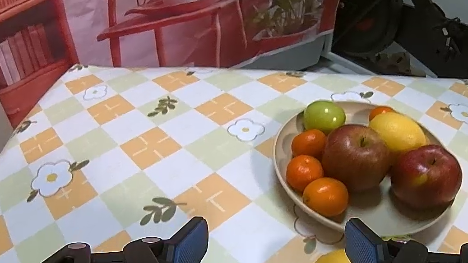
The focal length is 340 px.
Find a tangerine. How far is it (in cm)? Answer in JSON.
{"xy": [325, 196], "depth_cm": 28.6}
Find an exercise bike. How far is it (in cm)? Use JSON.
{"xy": [439, 11], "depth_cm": 99.2}
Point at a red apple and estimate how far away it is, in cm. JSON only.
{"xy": [426, 176], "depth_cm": 27.7}
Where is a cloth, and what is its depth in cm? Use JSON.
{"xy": [123, 156], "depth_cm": 36.0}
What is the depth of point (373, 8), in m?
1.290
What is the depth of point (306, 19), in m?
1.229
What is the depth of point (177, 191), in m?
0.327
